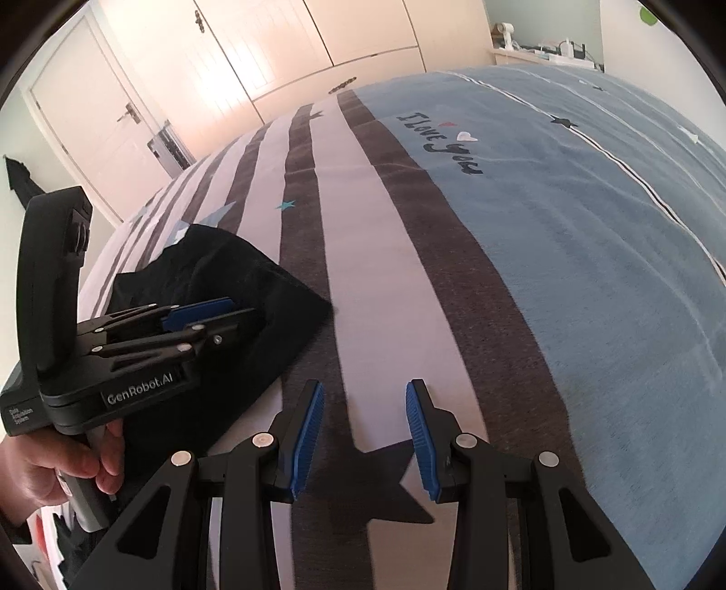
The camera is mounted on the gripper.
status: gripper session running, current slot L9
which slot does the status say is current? slot L9
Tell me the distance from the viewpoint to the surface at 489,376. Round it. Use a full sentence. The image puts the surface at 489,376 at a depth of 0.12 metres.
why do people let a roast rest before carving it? resting lets the juices settle back into the meat so less runs out when you cut it.
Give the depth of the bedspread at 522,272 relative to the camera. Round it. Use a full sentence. The distance between the lens and the bedspread at 522,272 is 0.14 metres.
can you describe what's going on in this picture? a wrist or hand-held camera looks out over a bed with a striped cover in a bedroom, with its own open gripper jaws at the bottom. on the left, a hand holds another black gripper next to a piece of black fabric. pale cupboard doors and a white door are in the background.
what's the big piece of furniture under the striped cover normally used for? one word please sleeping
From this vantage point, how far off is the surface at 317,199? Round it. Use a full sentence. From the lens, the surface at 317,199 is about 0.24 metres away.
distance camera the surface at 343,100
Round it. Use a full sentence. The surface at 343,100 sits 0.45 metres from the camera.
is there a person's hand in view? yes, at the left edge
